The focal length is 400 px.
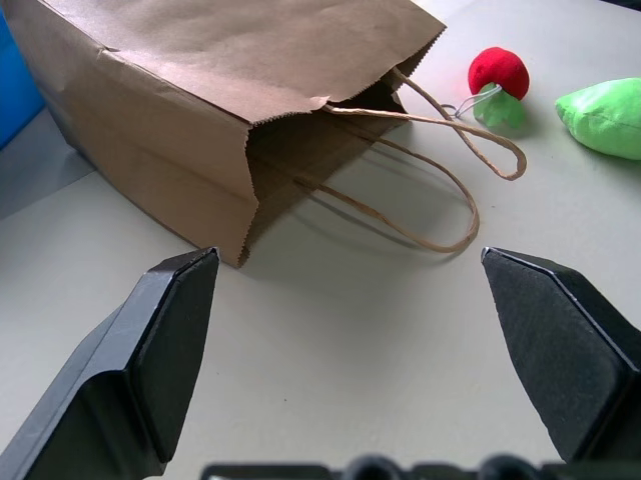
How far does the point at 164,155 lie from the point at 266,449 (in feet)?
0.458

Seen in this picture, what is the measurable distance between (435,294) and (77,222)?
0.205 metres

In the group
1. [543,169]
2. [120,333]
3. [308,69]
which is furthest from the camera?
[543,169]

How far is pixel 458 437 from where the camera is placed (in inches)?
6.56

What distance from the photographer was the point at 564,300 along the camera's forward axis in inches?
2.88

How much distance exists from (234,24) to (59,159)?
0.488 ft

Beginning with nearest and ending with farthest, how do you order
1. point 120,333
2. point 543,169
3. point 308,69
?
point 120,333, point 308,69, point 543,169

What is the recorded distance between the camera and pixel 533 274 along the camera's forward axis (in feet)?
0.275

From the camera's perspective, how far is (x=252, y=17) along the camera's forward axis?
21.9 centimetres

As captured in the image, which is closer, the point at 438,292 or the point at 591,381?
the point at 591,381

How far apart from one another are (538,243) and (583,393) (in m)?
0.200

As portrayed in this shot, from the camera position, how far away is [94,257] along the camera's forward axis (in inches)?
8.35

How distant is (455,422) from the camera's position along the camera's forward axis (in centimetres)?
17.1

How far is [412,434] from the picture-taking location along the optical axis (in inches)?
6.56

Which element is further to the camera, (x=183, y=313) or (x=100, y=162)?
(x=100, y=162)

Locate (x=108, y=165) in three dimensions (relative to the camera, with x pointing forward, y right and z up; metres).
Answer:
(0.232, -0.124, 0.044)

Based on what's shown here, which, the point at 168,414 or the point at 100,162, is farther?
the point at 100,162

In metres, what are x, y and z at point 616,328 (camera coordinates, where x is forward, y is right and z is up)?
(0.065, 0.049, -0.015)

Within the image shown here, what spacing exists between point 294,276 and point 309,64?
113 mm

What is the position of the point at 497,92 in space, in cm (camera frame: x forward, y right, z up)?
(31.7, 14.2, 11.9)

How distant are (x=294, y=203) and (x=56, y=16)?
0.146 m

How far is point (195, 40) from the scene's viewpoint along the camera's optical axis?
0.195 metres

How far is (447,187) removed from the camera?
272mm
